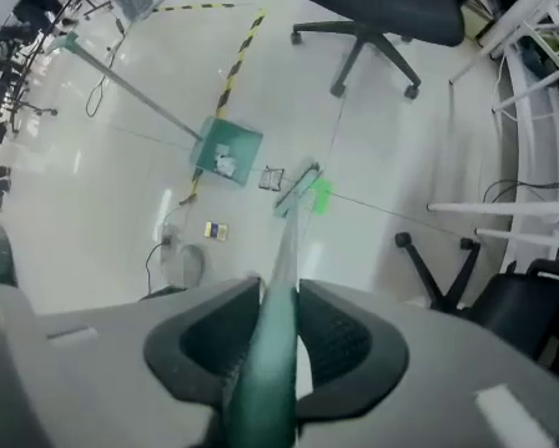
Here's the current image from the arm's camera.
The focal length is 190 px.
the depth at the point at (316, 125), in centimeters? Looks like 72.8 centimeters.
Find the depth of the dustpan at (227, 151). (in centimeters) Roughly 75.2 centimeters from the viewpoint.
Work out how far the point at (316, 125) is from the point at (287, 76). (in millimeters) About 288 millimeters apart.
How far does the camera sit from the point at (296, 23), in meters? It's roughly 0.663 meters from the lens.
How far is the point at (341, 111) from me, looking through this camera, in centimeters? About 71.0 centimeters from the camera.
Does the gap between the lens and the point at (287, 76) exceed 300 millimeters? Yes
